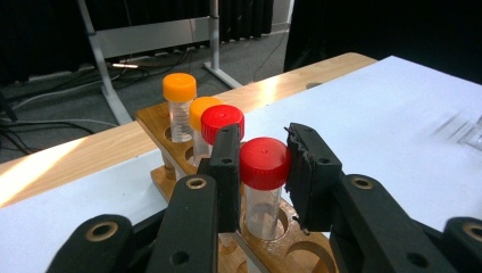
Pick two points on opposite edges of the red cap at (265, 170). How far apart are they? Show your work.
Real size ≈ 1.9 cm
Opposite edges: (265, 138), (265, 190)
Apparent size = 190 − 138 = 52 px
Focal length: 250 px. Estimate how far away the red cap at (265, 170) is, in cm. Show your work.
Depth = focal length × real size ÷ apparent size = 250 × 1.9 ÷ 52 = 9.1 cm
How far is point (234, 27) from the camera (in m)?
2.264
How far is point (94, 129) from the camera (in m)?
1.289
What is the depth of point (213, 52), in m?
1.721
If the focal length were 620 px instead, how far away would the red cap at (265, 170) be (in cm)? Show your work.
Depth = focal length × real size ÷ apparent size = 620 × 1.9 ÷ 52 = 22.7 cm
